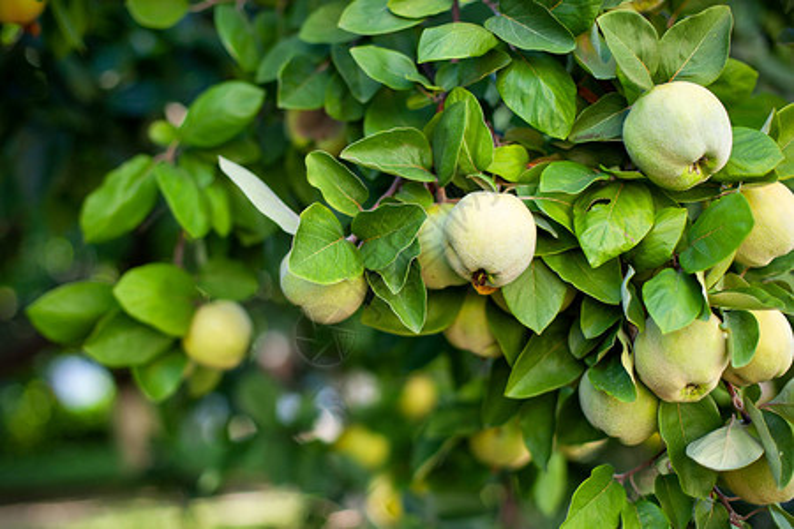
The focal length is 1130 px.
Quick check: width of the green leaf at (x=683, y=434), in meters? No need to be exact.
Around 0.04 meters.

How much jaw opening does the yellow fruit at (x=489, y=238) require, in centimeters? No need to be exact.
Around 7 centimeters.

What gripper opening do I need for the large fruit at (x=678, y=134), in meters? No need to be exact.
Around 0.08 meters.

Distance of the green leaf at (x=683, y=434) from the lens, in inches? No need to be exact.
Around 34 inches.

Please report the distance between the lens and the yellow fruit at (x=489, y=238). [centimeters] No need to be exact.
Around 81 centimeters.

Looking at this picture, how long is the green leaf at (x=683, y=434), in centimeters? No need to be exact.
Around 7 centimeters.

